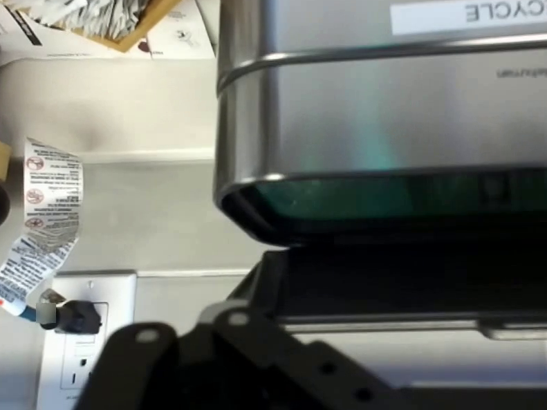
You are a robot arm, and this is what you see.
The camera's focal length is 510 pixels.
### Between the spot at (x=68, y=109) and the spot at (x=337, y=376), how far is it? Measure in cm.
44.0 centimeters

### Given the spot at (x=323, y=30) and the spot at (x=337, y=376), return the one closer to the camera.
The spot at (x=337, y=376)

### What depth does the camera see the spot at (x=243, y=45) at? Measure in cm.
19.8 centimeters

### which one closer to camera, the spot at (x=68, y=109) or the spot at (x=73, y=193)?
The spot at (x=73, y=193)

### Distance between the spot at (x=505, y=45) and the spot at (x=323, y=30) please
Measure in cm.
6.4 centimeters

### Which lies at a shorter distance from the camera: the spot at (x=505, y=45) or the spot at (x=187, y=96)?
The spot at (x=505, y=45)

### how far away is the spot at (x=187, y=96) from the spot at (x=243, y=45)
Measure in cm.
27.2 centimeters

